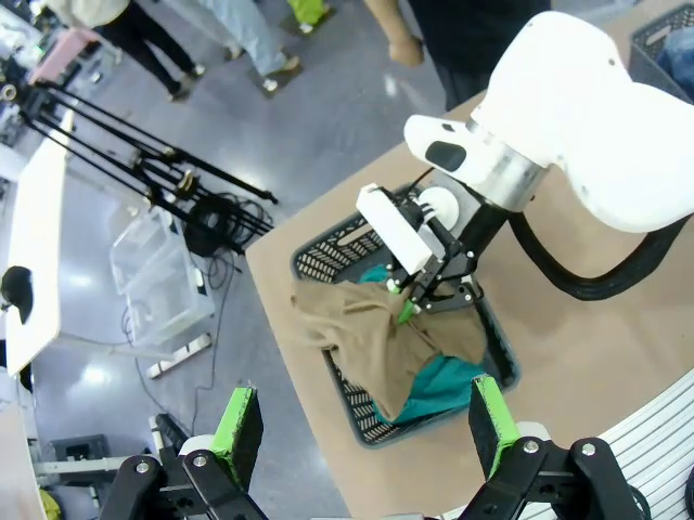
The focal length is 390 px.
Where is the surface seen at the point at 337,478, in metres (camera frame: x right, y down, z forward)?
(-0.013, 0.359, 0.588)

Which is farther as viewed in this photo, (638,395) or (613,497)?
(638,395)

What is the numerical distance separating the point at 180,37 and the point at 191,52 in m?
0.385

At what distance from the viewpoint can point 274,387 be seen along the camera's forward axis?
161.2 cm

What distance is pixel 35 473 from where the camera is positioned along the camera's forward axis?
3.321 feet

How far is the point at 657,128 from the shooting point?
18.3 cm

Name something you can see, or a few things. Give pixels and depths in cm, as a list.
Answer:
- teal shirt [444, 384]: 49.3 cm

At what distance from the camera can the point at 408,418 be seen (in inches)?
19.87

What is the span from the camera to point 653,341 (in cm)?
44.5

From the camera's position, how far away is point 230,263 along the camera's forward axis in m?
1.889

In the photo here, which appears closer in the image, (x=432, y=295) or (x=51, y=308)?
(x=432, y=295)

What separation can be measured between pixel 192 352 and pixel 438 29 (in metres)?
1.757

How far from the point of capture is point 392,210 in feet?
1.008

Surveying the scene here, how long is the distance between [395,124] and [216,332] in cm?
128.5

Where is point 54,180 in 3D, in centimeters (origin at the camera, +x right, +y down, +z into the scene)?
(-127.4, -35.5, 137.4)

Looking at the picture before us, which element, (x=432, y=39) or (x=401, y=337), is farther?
(x=432, y=39)

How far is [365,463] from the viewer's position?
22.70 inches

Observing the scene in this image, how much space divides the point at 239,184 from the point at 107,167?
1740 mm
